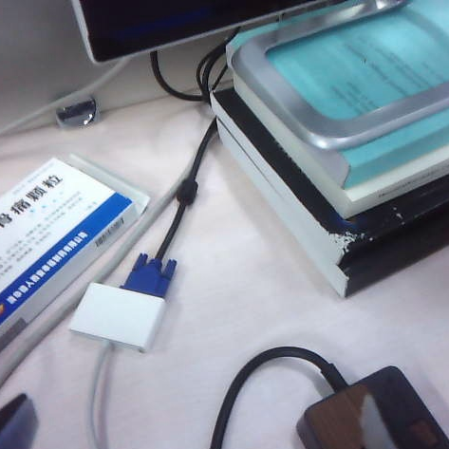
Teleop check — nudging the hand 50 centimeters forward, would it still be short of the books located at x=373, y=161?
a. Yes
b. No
b
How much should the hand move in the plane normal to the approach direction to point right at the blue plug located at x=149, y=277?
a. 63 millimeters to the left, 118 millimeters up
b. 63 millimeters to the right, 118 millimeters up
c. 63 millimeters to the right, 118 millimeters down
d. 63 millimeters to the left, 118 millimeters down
d
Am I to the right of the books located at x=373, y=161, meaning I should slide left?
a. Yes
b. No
b
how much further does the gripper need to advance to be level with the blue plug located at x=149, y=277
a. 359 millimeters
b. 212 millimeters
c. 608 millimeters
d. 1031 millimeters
b
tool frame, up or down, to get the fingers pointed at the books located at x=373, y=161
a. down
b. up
a
